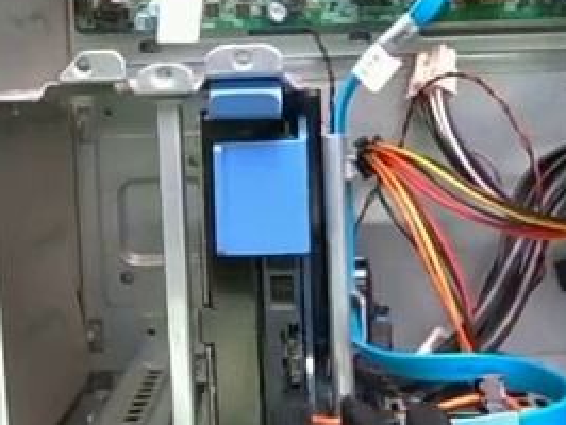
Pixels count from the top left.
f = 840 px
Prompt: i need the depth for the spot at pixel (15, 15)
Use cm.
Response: Measured from the camera, the spot at pixel (15, 15) is 27.2 cm away.

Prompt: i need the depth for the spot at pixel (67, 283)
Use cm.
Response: Measured from the camera, the spot at pixel (67, 283) is 32.8 cm away.

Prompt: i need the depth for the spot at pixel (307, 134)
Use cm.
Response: Measured from the camera, the spot at pixel (307, 134) is 19.8 cm away.

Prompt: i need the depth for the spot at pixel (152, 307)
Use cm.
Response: Measured from the camera, the spot at pixel (152, 307) is 36.0 cm away.

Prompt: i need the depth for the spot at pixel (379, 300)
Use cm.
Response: Measured from the camera, the spot at pixel (379, 300) is 35.4 cm away.

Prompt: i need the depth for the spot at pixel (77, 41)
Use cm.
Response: Measured from the camera, the spot at pixel (77, 41) is 33.4 cm away.

